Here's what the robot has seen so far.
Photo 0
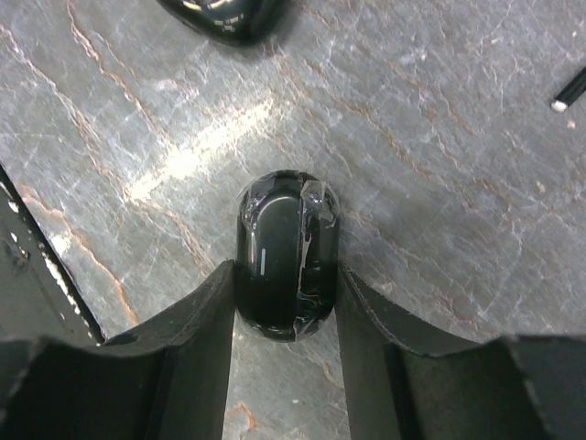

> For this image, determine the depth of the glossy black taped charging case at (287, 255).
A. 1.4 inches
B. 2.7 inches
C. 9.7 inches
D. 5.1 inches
D
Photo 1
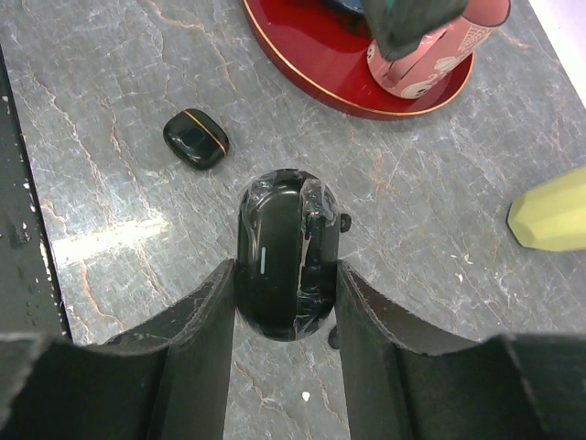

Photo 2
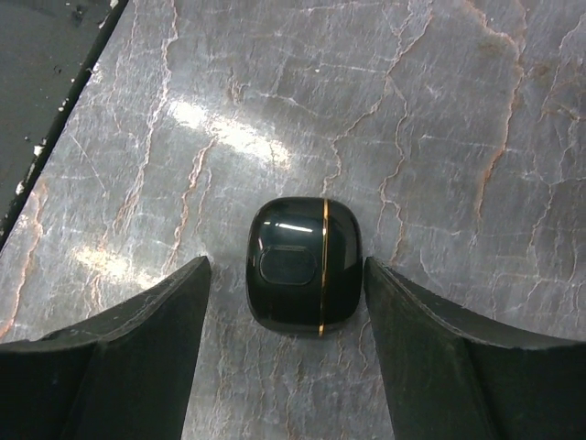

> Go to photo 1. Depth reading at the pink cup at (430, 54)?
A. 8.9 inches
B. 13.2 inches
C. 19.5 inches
B
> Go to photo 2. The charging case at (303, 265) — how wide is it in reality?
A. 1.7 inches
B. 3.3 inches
A
